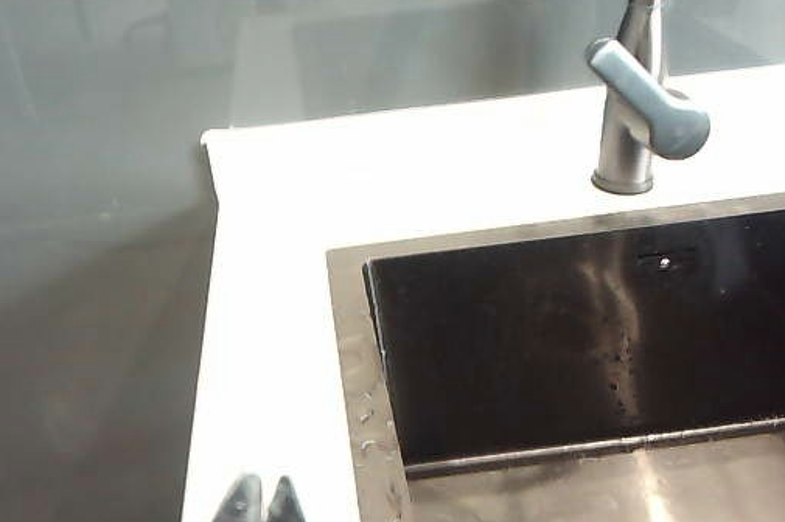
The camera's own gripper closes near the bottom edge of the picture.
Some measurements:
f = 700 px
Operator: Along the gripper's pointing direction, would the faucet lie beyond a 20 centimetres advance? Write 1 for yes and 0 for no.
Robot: 1
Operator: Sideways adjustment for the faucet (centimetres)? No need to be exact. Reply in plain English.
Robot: Something like 22 centimetres right.
